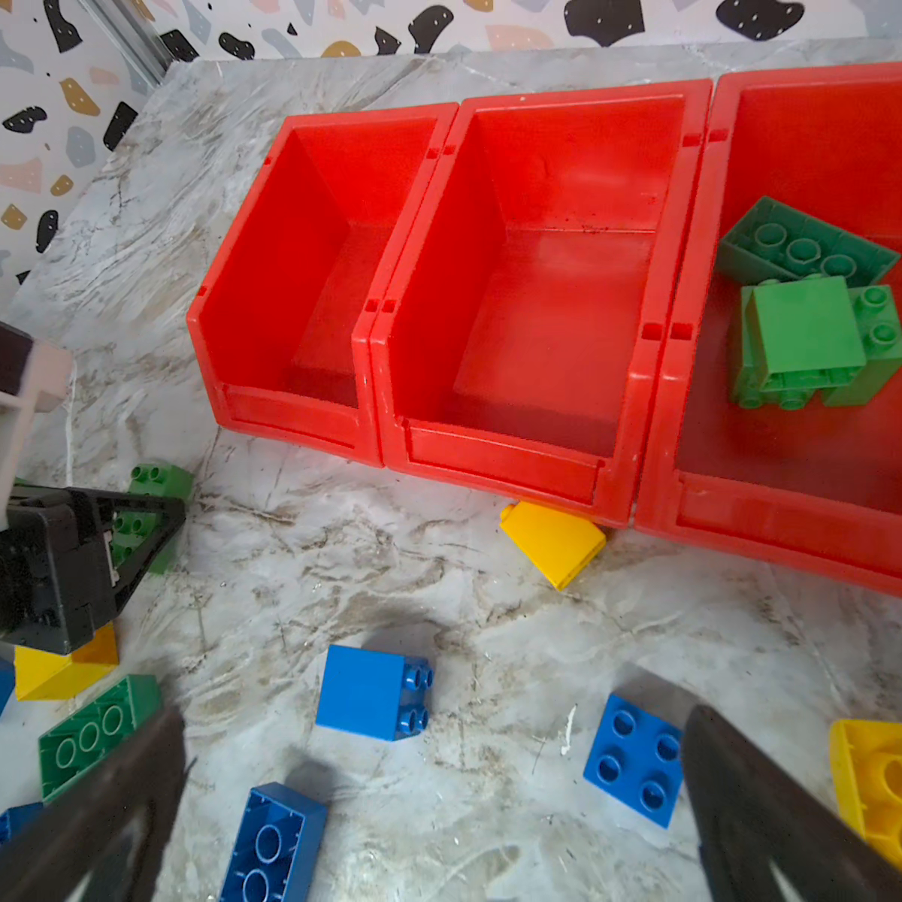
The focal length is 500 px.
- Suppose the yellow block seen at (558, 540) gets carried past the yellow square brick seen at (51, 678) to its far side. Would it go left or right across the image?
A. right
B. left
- B
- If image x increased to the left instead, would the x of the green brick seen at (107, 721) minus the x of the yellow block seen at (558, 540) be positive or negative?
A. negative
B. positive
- B
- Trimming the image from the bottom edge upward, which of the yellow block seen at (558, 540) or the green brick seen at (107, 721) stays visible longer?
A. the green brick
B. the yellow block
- B
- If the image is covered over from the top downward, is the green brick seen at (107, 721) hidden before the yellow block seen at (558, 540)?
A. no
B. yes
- A
